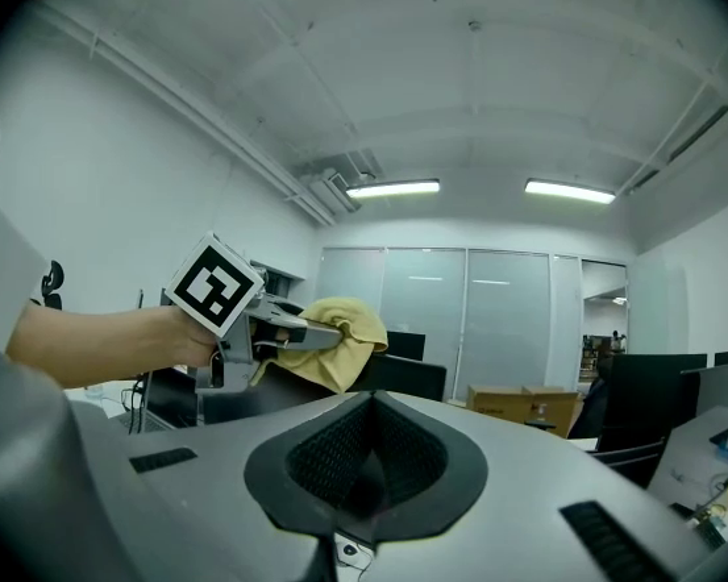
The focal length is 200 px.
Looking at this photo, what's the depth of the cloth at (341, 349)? That's 25.6 cm.
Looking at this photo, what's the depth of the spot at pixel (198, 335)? That's 17.0 cm.
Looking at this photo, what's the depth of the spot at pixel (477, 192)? That's 254.7 cm.
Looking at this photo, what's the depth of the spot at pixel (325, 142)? That's 240.7 cm.
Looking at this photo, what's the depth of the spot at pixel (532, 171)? That's 213.2 cm.
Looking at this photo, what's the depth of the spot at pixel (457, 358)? That's 235.1 cm.
